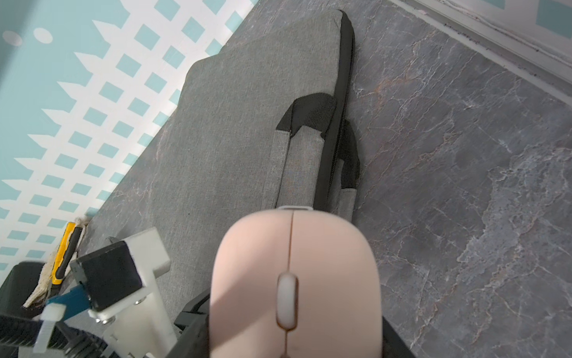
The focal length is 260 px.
Estimate the camera's range to the mouse at (294, 317). about 73 mm
From the camera's viewpoint, is the point at (225, 184) closer in than the point at (531, 203)? Answer yes or no. no
Give me the depth of the point at (345, 55). about 294 mm
What's the camera's distance to the point at (507, 293)? about 163 mm
